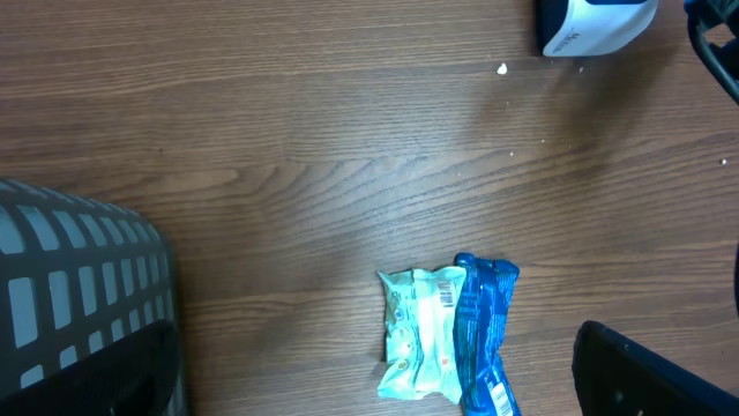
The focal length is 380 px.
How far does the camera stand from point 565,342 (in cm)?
39.5

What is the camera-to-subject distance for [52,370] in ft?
0.518

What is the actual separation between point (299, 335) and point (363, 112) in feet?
0.754

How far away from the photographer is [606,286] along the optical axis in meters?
0.400

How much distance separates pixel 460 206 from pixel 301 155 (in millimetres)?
168

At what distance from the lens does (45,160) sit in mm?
347

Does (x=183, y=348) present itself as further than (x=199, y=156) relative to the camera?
No

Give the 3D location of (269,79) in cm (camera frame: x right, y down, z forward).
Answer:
(-10.0, -12.8, 36.9)

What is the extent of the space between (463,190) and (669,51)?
28.4 cm

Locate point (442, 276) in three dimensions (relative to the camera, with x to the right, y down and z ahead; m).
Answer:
(0.070, 0.066, 0.368)

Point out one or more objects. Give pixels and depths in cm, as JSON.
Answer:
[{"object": "teal packet", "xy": [422, 329], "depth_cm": 34.7}]

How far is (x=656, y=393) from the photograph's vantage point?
66 mm

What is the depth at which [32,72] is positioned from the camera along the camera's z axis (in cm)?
34.7

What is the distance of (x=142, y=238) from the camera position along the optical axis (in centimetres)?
27.8

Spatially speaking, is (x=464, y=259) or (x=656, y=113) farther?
(x=656, y=113)

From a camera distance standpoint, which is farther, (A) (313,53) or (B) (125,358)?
(A) (313,53)

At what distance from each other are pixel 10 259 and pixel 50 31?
0.319 m

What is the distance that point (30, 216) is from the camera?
16.7 cm
